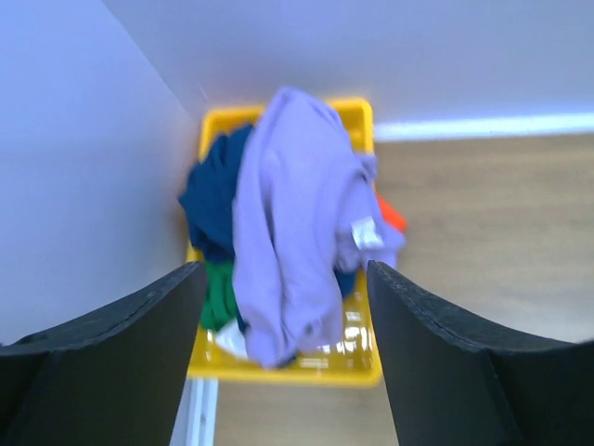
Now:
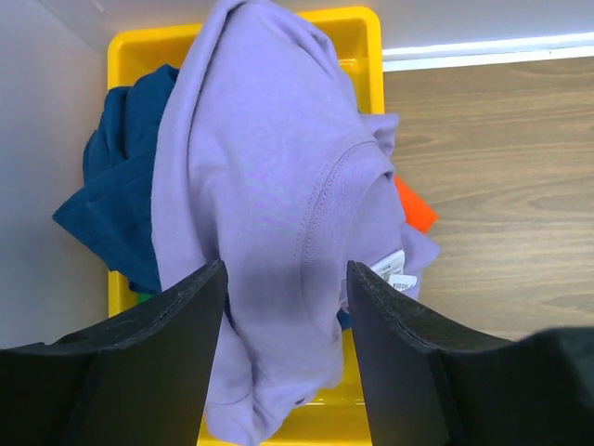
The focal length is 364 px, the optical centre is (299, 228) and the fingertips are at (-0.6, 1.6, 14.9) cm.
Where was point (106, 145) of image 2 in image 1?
[212, 162]
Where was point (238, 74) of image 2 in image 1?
[286, 126]
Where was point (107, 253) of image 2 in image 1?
[202, 220]
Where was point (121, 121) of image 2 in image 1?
[223, 150]
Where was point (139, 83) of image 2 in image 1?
[233, 132]
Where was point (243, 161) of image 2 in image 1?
[287, 164]
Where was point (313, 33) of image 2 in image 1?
[330, 111]
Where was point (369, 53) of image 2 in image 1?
[365, 126]
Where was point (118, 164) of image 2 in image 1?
[219, 170]
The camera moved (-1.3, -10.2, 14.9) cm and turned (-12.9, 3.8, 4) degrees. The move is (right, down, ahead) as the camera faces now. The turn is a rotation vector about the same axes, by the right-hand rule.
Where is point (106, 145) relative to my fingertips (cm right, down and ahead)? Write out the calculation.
In image 1: (212, 162)
Lens distortion: small
With the camera's turn undone = (212, 162) rotated by (12.9, -3.8, -4) degrees = (171, 78)
Shift in y = 78 - 145 = -67 px
Pixels from centre = 78 - 228 = -150 px
Depth = (focal length × move down - pixels from centre × move ahead) / shift = (364 × (-10.2) - (-150) × 14.9) / (-67) = (-3712.8 - (-2235)) / (-67) = -1477.8 / (-67) = 22.1 cm
Right of the camera ≈ -11.9 cm
Down from the camera ≈ -5.0 cm
From the fingertips = (right, down, depth) - fingertips = (-11.9, -5.0, 22.1) - (-0.6, 1.6, 14.9) = (-11.3, -6.6, 7.2) cm
Between the fingers? no
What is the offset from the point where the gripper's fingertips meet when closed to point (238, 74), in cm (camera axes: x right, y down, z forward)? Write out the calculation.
In image 1: (286, 126)
Lens distortion: small
With the camera's turn undone = (286, 126) rotated by (12.9, -3.8, -4) degrees = (248, 31)
Shift in y = 31 - 74 = -43 px
Pixels from centre = 31 - 228 = -197 px
Depth = (focal length × move down - pixels from centre × move ahead) / shift = (364 × (-10.2) - (-197) × 14.9) / (-43) = (-3712.8 - (-2935.3)) / (-43) = -777.5 / (-43) = 18.1 cm
Right of the camera = (x - centre x) × depth / focal length = (238 - 299) × 18.1 / 364 = -3.0 cm
Down from the camera = (y - centre y) × depth / focal length = (74 - 228) × 18.1 / 364 = -7.7 cm
From the fingertips = (right, down, depth) - fingertips = (-3.0, -7.7, 18.1) - (-0.6, 1.6, 14.9) = (-2.4, -9.3, 3.2) cm
Between the fingers? no
